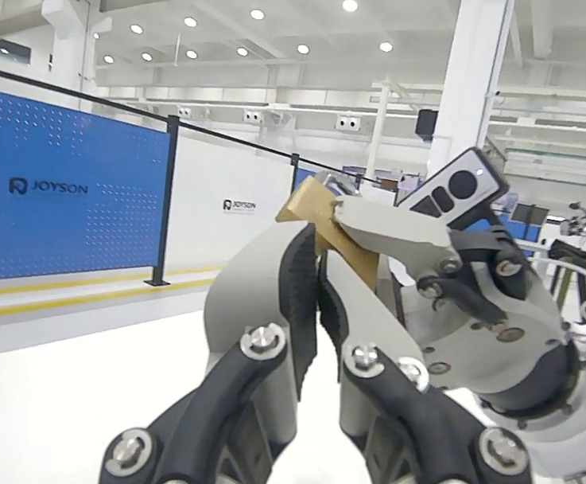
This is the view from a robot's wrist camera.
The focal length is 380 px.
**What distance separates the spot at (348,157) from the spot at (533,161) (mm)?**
2763 mm

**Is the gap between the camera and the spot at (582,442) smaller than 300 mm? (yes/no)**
yes

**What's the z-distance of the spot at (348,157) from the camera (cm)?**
609.9 cm

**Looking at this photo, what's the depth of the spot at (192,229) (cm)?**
295.3 cm

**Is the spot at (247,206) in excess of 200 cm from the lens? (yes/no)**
yes

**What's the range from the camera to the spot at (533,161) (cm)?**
526.5 cm

